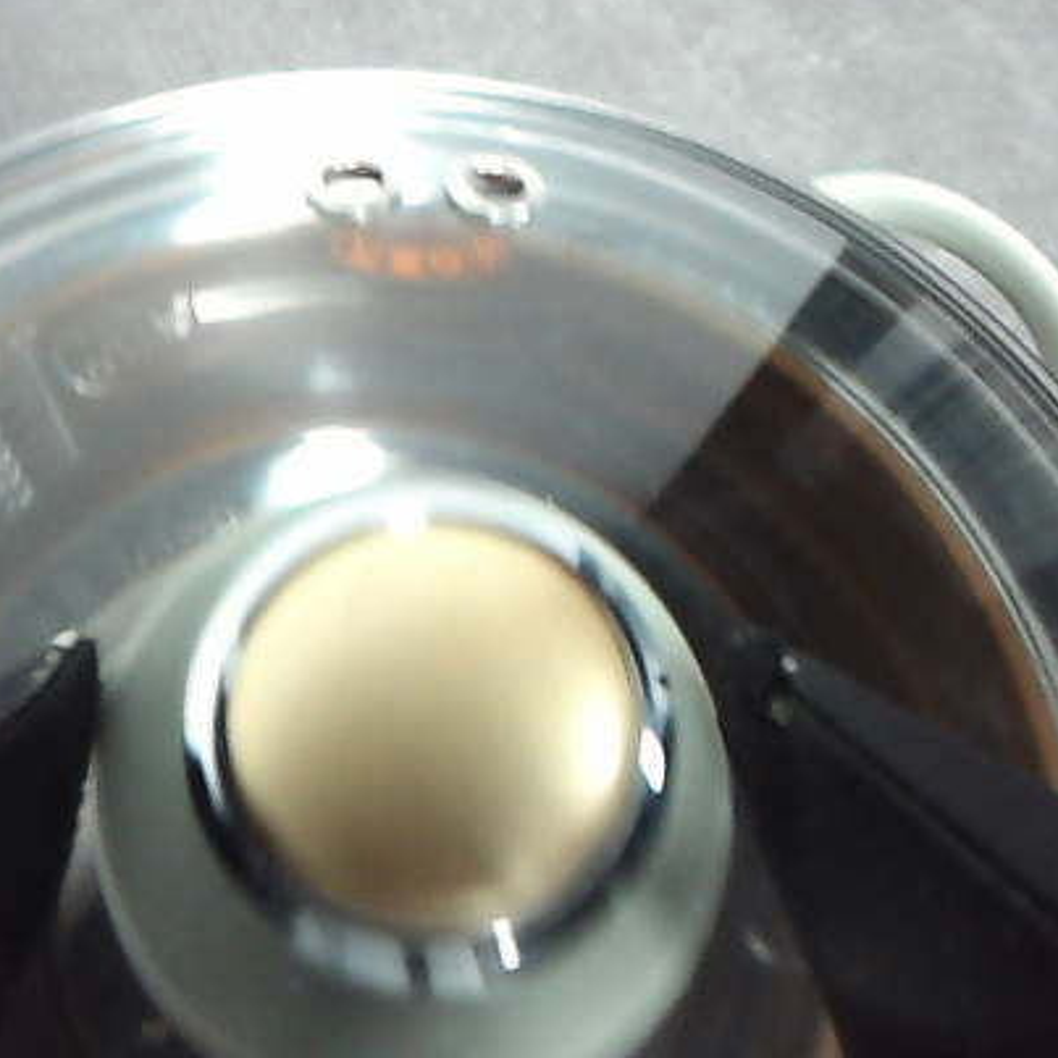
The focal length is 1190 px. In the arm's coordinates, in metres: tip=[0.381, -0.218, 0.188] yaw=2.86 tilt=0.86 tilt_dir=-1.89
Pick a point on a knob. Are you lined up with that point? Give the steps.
Knob: pixel (429, 718)
Going straight down, the gripper lands at: (413, 670)
Gap right in the picture ≈ 0.001 m
Gap up in the picture ≈ -0.011 m
Picture right, in the arm's axes = (cos(yaw), sin(yaw)) = (cos(2.86), sin(2.86)) = (-0.961, 0.278)
Picture up, in the arm's axes = (-sin(yaw), cos(yaw)) = (-0.278, -0.961)
Move = gap right × picture right + gap up × picture up = 0.001 × (-0.961, 0.278) + (-0.011) × (-0.278, -0.961) = (0.002, 0.011) m
Goal = tip + move = (0.381, -0.218) + (0.002, 0.011) = (0.383, -0.207) m
Distance to move = √(0.002² + 0.011²) = 0.011 m
Lined up (within 0.02 m)? 0.011 < 0.02, so yes
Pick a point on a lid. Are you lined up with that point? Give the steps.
Lid: pixel (211, 321)
Going straight down, the gripper lands at: (413, 670)
Gap right in the picture ≈ -0.032 m
Gap up in the picture ≈ 0.074 m
Picture right, in the arm's axes = (cos(yaw), sin(yaw)) = (cos(2.86), sin(2.86)) = (-0.961, 0.278)
Picture up, in the arm's axes = (-sin(yaw), cos(yaw)) = (-0.278, -0.961)
Move = gap right × picture right + gap up × picture up = -0.032 × (-0.961, 0.278) + 0.074 × (-0.278, -0.961) = (0.010, -0.080) m
Goal = tip + move = (0.381, -0.218) + (0.010, -0.080) = (0.391, -0.298) m
Distance to move = √(0.010² + (-0.080)²) = 0.081 m
Lined up (within 0.02 m)? 0.081 ≥ 0.02, so no
